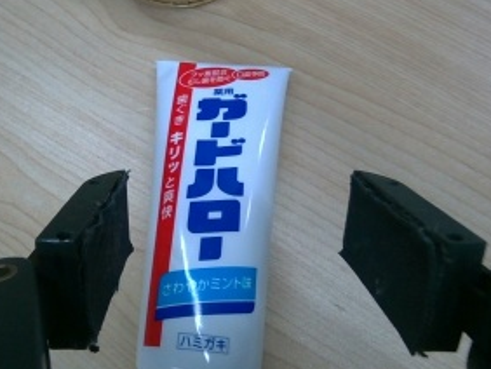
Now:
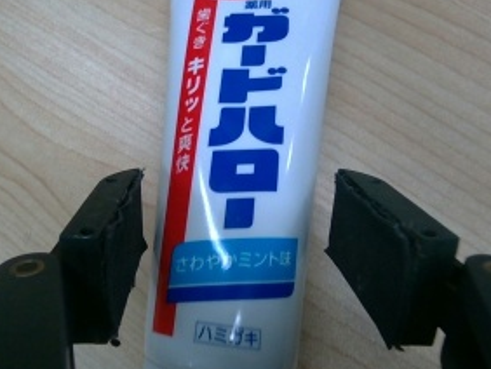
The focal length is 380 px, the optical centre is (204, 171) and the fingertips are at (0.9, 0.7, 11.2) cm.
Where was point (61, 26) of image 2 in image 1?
[68, 107]
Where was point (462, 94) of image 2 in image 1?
[385, 156]
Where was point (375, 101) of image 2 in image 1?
[319, 162]
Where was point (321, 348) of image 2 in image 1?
[284, 368]
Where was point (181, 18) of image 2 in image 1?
[165, 100]
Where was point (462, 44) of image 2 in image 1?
[382, 118]
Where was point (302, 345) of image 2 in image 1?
[265, 358]
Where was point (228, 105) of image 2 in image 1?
[201, 167]
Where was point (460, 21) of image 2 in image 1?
[379, 101]
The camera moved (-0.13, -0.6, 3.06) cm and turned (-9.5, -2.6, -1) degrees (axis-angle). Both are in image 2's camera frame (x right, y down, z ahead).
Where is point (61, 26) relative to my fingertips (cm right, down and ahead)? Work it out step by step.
In image 1: (68, 107)
Lens distortion: small
Without the rotation = (68, 107) rotated by (9.5, 2.6, 1) degrees = (83, 39)
Disparity in x = 83 − 61 = 22 px
Pixels from centre = 83 − 204 = -121 px
Depth = (focal length × move right − pixels from centre × move ahead) ÷ disparity = (380 × (-0.13) − (-121) × 3.06) ÷ 22 = (-49.4 − (-370.26)) ÷ 22 = 320.86 ÷ 22 = 14.6 cm
Right of the camera = (x − centre x) × depth ÷ focal length = (61 − 204) × 14.6 ÷ 380 = -5.5 cm
Down from the camera = (y − centre y) × depth ÷ focal length = (26 − 171) × 14.6 ÷ 380 = -5.6 cm
Offset = (right, down, depth) − fingertips = (-5.5, -5.6, 14.6) − (0.9, 0.7, 11.2) = (-6.4, -6.3, 3.4) cm
Between the fingers? no
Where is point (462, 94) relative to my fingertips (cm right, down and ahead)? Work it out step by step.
In image 1: (385, 156)
Lens distortion: small
Without the rotation = (385, 156) rotated by (9.5, 2.6, 1) degrees = (411, 94)
Disparity in x = 411 − 462 = -51 px
Pixels from centre = 411 − 204 = 207 px
Depth = (focal length × move right − pixels from centre × move ahead) ÷ disparity = (380 × (-0.13) − 207 × 3.06) ÷ (-51) = (-49.4 − 633.42) ÷ (-51) = -682.82 ÷ (-51) = 13.4 cm
Right of the camera = (x − centre x) × depth ÷ focal length = (462 − 204) × 13.4 ÷ 380 = 9.1 cm
Down from the camera = (y − centre y) × depth ÷ focal length = (94 − 171) × 13.4 ÷ 380 = -2.7 cm
Offset = (right, down, depth) − fingertips = (9.1, -2.7, 13.4) − (0.9, 0.7, 11.2) = (8.2, -3.4, 2.2) cm
Between the fingers? no
